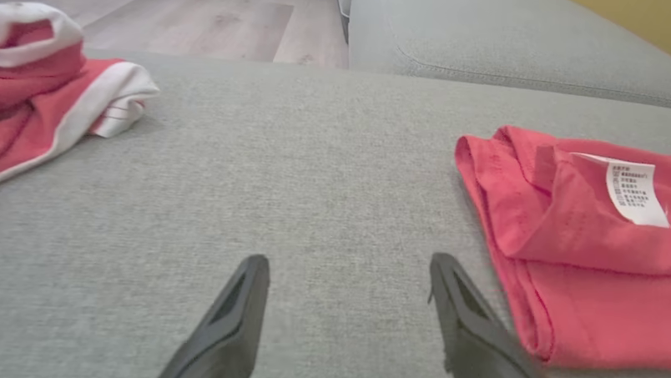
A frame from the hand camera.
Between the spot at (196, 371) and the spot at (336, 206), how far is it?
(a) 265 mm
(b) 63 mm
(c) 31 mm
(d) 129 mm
d
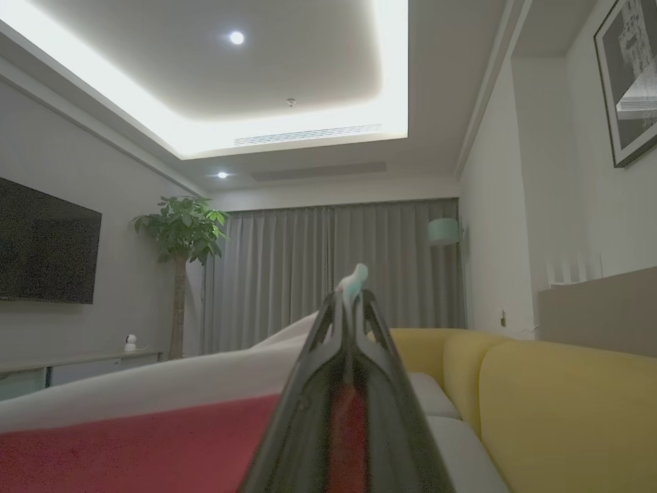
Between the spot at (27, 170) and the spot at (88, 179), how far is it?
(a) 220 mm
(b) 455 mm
b
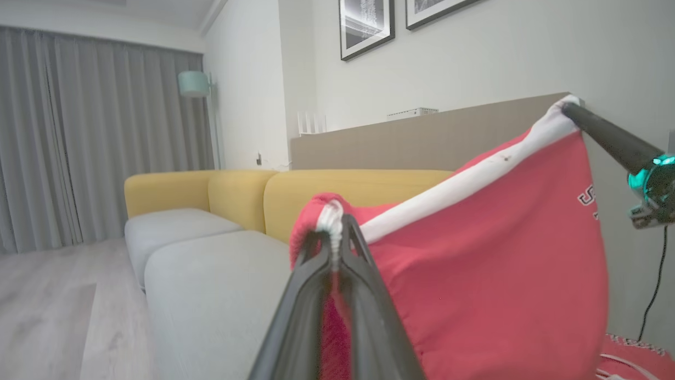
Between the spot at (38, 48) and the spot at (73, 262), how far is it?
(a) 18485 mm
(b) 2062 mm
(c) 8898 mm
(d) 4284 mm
b
